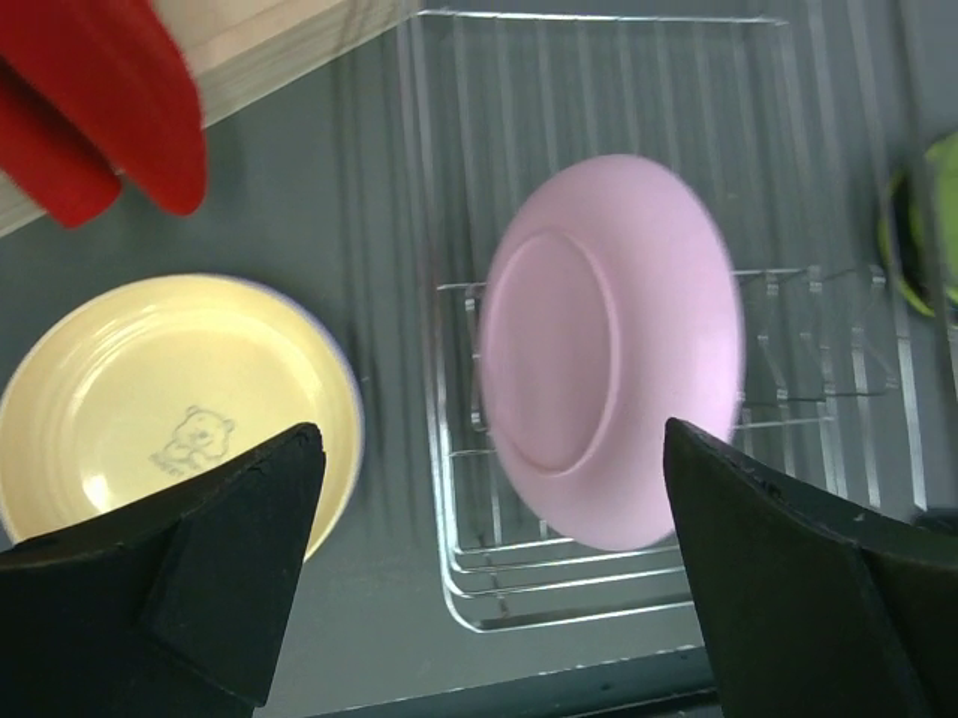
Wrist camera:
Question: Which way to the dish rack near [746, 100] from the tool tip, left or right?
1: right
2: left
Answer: 1

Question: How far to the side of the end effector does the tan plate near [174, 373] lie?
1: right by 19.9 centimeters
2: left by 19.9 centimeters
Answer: 2

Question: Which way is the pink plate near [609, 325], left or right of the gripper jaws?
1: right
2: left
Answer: 1

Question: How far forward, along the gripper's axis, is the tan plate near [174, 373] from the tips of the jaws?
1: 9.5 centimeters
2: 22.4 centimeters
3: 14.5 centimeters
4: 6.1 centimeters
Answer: 3

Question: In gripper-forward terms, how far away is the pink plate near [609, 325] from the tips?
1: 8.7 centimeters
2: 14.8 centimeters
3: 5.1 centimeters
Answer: 1

